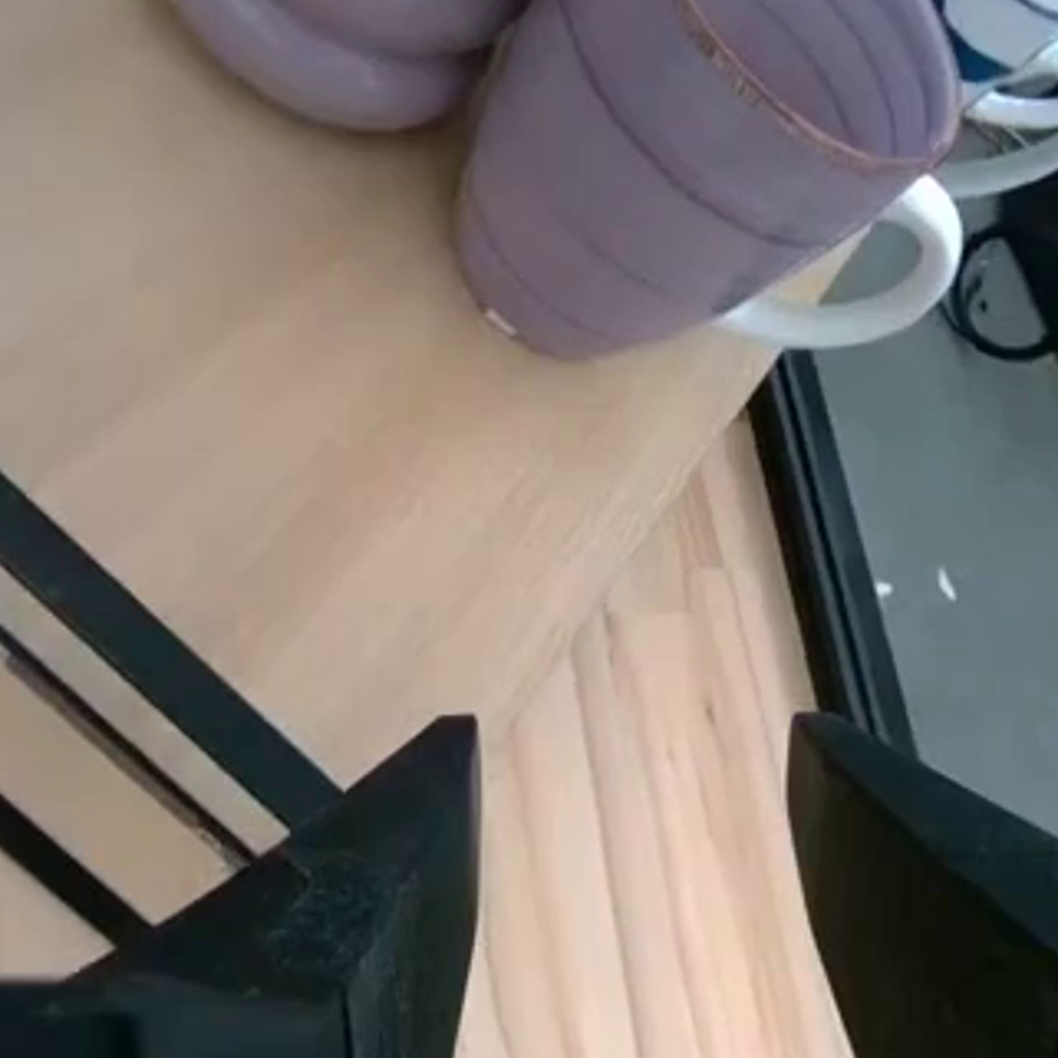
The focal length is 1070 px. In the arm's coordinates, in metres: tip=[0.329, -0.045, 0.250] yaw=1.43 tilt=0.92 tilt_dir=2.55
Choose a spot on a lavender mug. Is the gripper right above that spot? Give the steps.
Lavender mug: at (720, 117)
Going straight down, the gripper lands at: (291, 898)
Gap right in the image ≈ 0.035 m
Gap up in the image ≈ 0.129 m
Image right, in the arm's axes = (cos(yaw), sin(yaw)) = (cos(1.43), sin(1.43)) = (0.140, 0.990)
Image up, in the arm's axes = (-sin(yaw), cos(yaw)) = (-0.990, 0.140)
Move = gap right * image right + gap up * image up = 0.035 * (0.140, 0.990) + 0.129 * (-0.990, 0.140) = (-0.123, 0.053) m
Target = tip + move = (0.329, -0.045) + (-0.123, 0.053) = (0.206, 0.008) m
Distance to move = sqrt((-0.123)^2 + 0.053^2) = 0.134 m
Lined up (within 0.02 m)? 0.134 >= 0.02, so no
